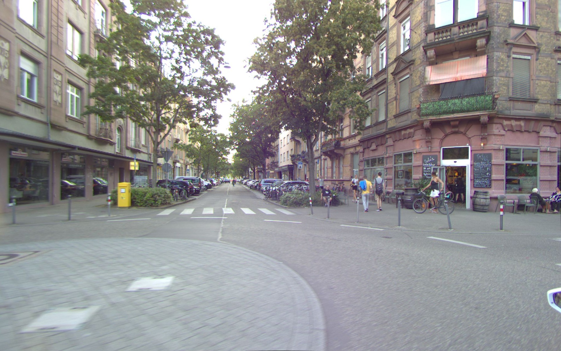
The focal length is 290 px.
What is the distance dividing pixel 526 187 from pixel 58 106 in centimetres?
2536

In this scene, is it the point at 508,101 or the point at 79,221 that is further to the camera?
the point at 508,101

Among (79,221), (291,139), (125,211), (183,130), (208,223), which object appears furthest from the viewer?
(183,130)

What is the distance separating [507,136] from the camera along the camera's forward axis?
14171 millimetres

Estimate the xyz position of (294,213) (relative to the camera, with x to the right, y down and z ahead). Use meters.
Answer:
(0.54, 1.61, 13.37)

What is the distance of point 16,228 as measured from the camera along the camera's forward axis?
28.6 ft

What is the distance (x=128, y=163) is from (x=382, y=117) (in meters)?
22.8

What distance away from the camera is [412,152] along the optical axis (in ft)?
53.4

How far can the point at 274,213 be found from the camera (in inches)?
509

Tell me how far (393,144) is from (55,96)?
19.9 meters

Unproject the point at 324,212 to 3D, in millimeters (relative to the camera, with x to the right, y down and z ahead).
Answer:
(1991, 1581, 13593)

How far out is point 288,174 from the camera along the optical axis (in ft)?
170

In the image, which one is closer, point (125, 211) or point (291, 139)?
point (125, 211)

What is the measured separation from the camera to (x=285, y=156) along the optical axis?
5480cm

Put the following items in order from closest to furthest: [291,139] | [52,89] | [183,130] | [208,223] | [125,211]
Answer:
[208,223]
[125,211]
[52,89]
[291,139]
[183,130]

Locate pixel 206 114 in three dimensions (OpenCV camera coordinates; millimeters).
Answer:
(-5194, -4148, 19659)

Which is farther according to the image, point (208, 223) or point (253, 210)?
point (253, 210)

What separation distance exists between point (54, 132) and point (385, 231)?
1785cm

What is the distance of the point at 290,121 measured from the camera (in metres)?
17.9

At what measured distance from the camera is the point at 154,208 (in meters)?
14.9

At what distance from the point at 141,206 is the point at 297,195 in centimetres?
886

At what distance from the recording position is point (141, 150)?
31.5 meters

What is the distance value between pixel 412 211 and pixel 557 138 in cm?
931
